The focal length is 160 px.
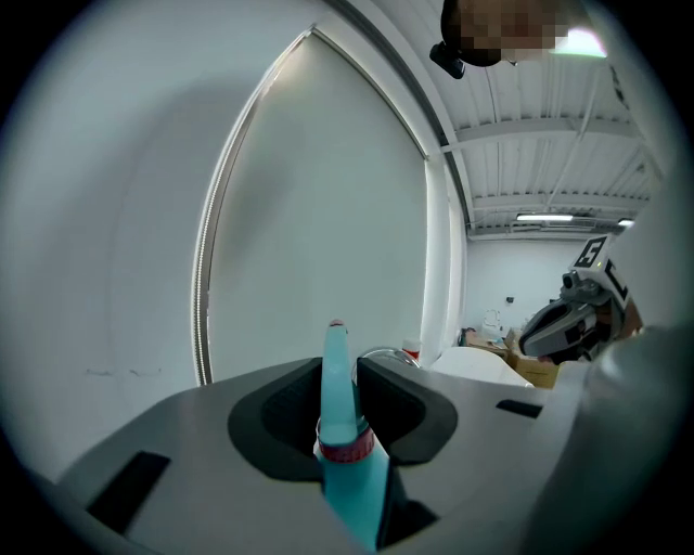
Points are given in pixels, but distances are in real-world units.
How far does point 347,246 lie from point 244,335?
43.1cm

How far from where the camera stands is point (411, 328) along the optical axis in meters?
1.119

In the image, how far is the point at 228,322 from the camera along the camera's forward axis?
31.3 cm

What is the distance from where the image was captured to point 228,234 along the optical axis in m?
0.310

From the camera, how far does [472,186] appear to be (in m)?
2.141

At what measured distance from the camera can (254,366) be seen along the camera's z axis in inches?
13.82

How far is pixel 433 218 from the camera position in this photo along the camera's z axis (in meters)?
1.375

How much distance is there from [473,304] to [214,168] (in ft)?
15.306

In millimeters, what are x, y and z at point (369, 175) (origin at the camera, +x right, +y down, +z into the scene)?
(104, -484, 688)

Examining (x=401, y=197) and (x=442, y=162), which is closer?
(x=401, y=197)

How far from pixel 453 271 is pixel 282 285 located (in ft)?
7.815

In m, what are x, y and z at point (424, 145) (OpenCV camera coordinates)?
(0.760, -1.301, 1.255)

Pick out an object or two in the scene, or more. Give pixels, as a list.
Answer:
- bottle (350, 456)

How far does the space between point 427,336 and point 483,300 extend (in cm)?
320.4

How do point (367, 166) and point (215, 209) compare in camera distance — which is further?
point (367, 166)

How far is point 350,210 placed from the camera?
23.58 inches

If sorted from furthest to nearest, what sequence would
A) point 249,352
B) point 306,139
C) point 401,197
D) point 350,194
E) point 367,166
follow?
point 401,197, point 367,166, point 350,194, point 306,139, point 249,352

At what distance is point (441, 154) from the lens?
1.354 metres
